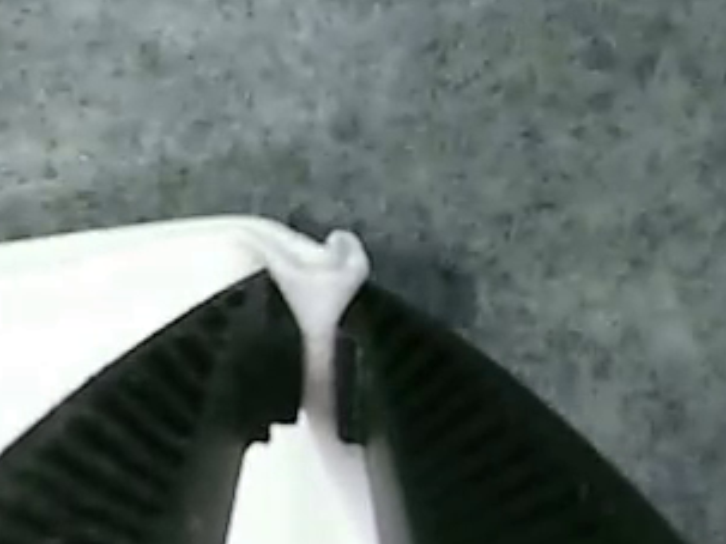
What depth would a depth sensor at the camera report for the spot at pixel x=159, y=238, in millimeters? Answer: 130
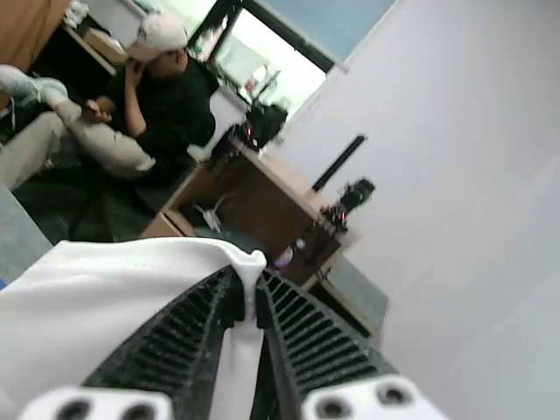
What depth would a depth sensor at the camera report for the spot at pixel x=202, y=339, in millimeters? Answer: 91
